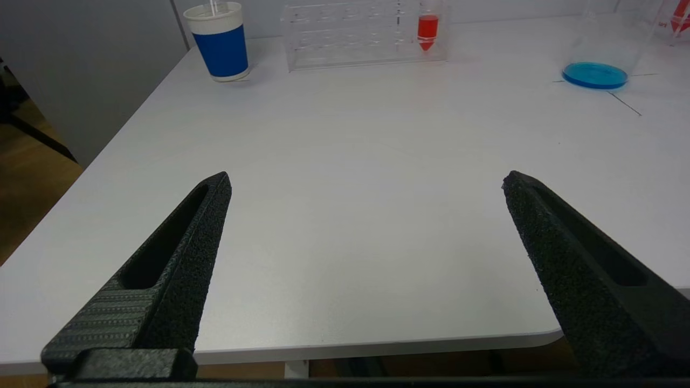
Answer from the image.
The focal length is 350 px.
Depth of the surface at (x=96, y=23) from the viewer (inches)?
Approx. 27.2 inches.
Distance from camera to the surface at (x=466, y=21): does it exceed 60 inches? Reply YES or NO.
NO.
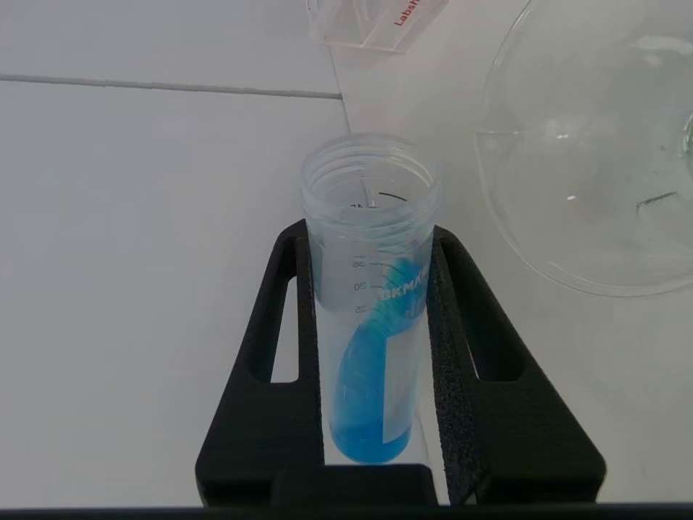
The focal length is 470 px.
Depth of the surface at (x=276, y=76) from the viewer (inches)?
Approx. 16.0 inches.
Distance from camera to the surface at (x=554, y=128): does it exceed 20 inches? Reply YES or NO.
NO.
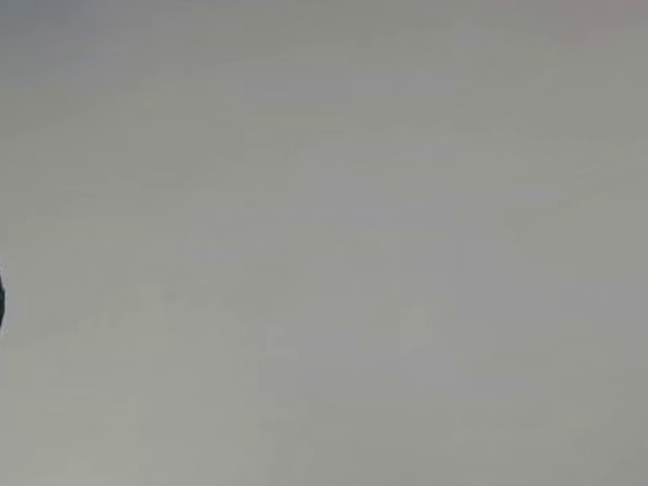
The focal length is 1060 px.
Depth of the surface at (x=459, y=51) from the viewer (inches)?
Approx. 17.2 inches.
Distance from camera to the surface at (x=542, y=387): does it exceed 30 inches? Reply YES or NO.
NO.
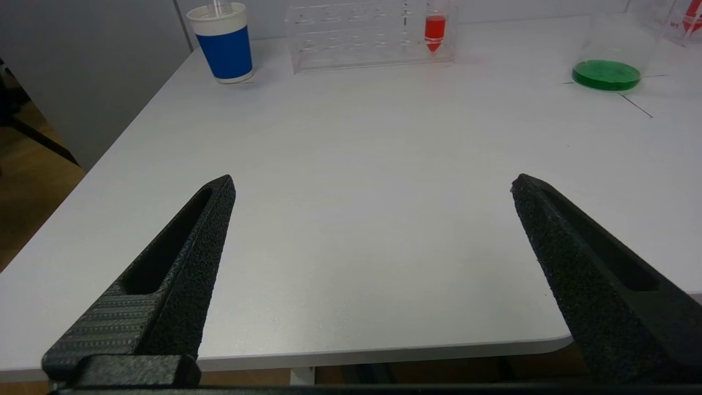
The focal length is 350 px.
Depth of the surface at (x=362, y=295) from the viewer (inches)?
Approx. 9.4 inches.
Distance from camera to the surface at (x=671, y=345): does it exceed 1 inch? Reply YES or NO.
YES.
